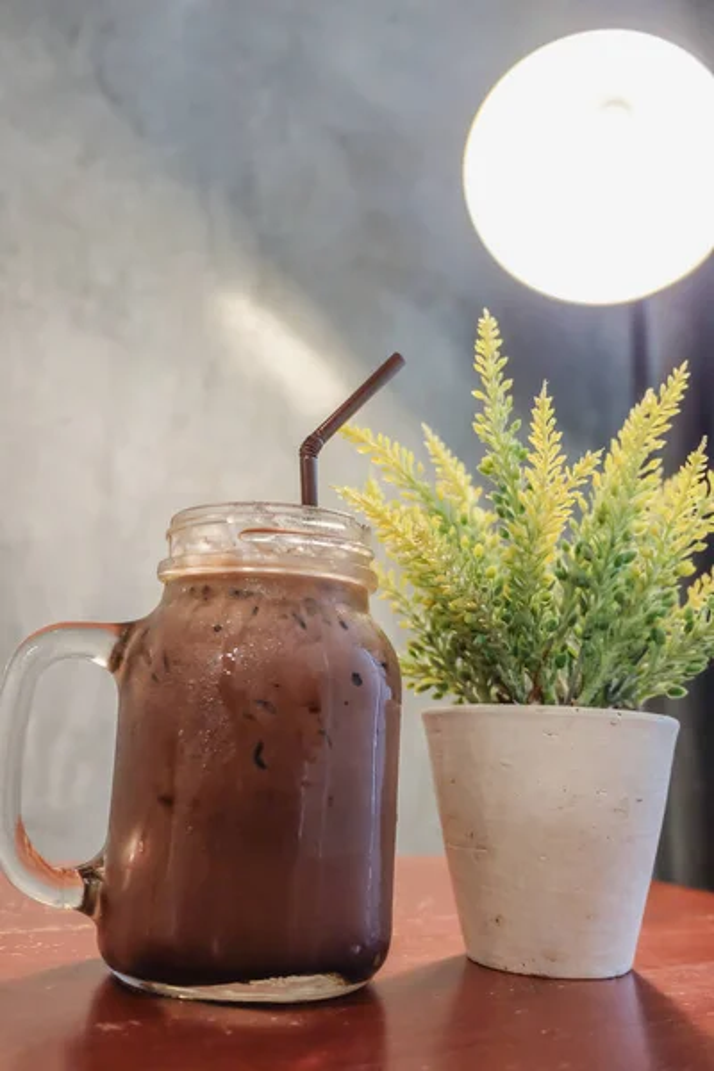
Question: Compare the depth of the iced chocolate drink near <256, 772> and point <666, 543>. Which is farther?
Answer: Point <666, 543>.

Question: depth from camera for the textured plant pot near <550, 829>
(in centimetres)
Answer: 43.6 centimetres.

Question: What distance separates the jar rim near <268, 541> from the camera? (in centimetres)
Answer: 42.2 centimetres.

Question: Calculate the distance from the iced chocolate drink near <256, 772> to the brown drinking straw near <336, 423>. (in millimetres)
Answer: 116 millimetres.

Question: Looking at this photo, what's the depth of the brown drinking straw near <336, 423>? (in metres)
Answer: 0.459 metres.

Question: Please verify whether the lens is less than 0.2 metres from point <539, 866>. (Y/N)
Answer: N.

